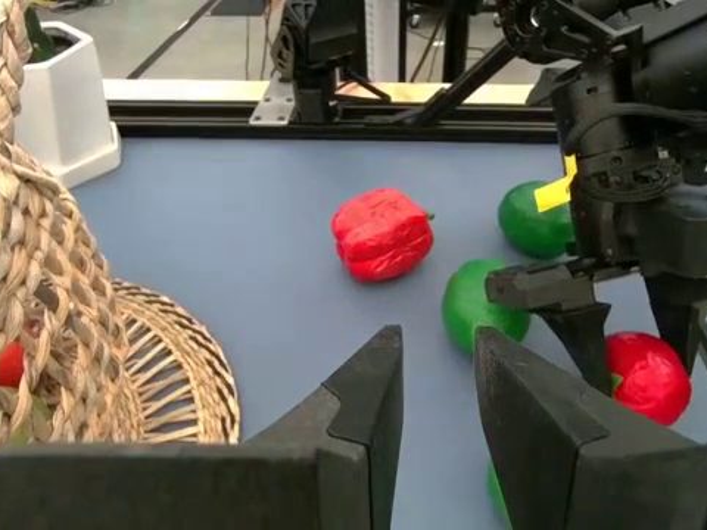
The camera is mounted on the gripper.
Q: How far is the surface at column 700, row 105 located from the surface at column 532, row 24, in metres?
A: About 0.103 metres.
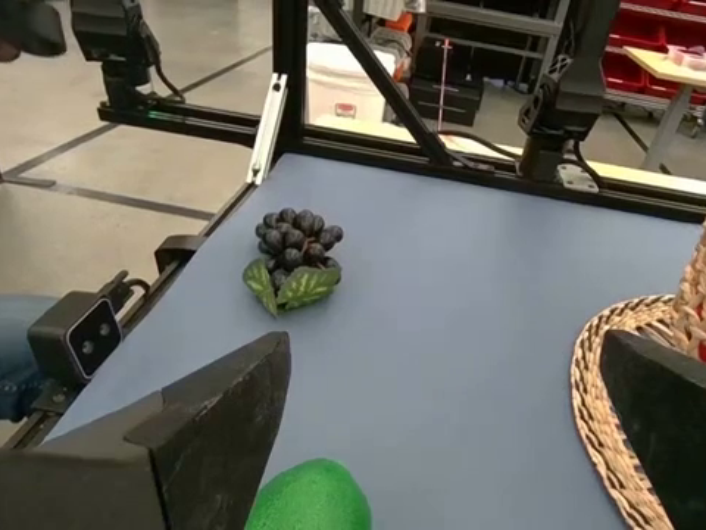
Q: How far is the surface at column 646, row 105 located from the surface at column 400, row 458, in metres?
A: About 4.119 metres.
